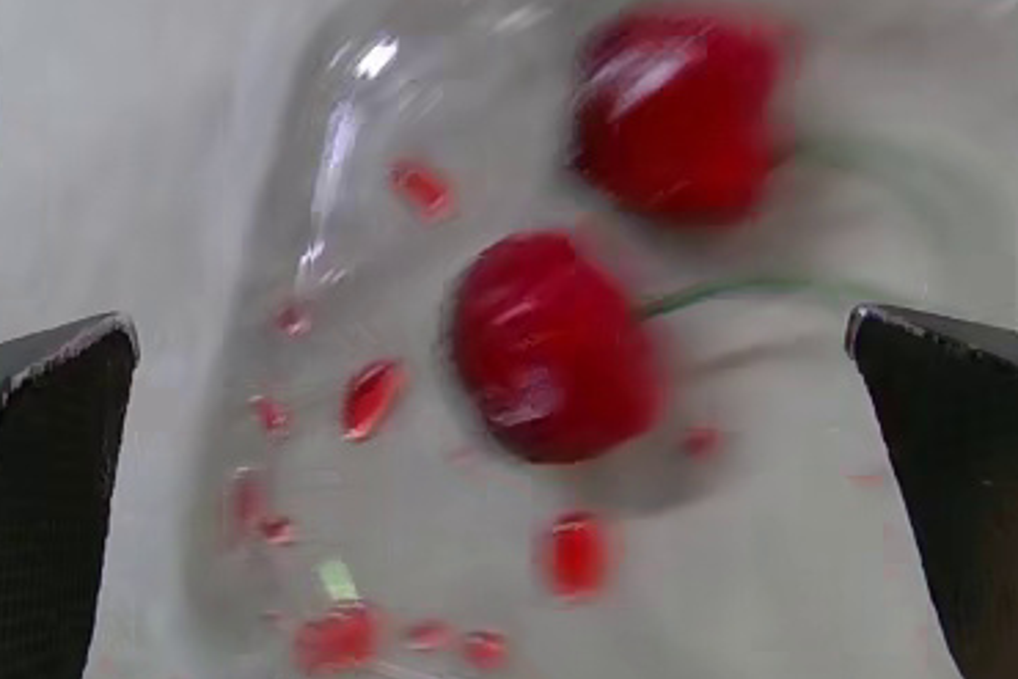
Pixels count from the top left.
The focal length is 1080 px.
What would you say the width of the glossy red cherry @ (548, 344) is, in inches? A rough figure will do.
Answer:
Around 1 in.
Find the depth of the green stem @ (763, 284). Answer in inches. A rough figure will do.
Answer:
Around 6 in.
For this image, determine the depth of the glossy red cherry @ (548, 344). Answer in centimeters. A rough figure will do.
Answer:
Around 14 cm.
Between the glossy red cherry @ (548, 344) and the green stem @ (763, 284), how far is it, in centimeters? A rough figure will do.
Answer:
Around 3 cm.
